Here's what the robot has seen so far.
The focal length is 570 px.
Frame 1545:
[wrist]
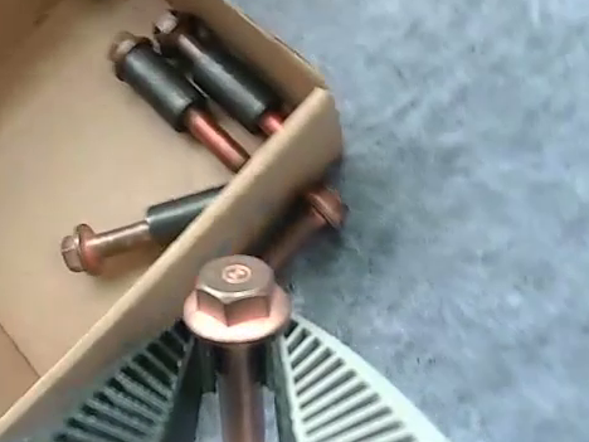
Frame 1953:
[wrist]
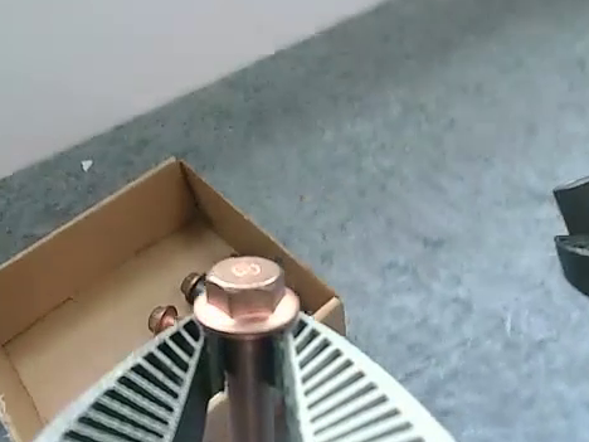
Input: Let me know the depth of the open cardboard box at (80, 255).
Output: About 33.2 cm
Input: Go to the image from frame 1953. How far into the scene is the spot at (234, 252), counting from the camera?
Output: About 36.1 cm
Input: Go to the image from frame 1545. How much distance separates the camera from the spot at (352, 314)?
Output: About 20.9 cm
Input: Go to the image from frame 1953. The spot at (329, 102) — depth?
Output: About 44.8 cm
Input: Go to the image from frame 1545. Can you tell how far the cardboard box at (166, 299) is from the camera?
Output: About 18.7 cm
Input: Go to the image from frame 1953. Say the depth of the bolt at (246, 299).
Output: About 11.0 cm
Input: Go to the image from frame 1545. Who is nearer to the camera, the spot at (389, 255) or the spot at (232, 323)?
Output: The spot at (232, 323)
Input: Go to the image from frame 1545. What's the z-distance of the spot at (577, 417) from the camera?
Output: About 19.0 cm
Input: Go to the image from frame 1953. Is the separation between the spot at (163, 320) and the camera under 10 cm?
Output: Nope
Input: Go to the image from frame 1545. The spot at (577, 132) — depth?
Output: About 20.9 cm
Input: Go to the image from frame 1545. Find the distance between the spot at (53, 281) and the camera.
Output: About 23.0 cm
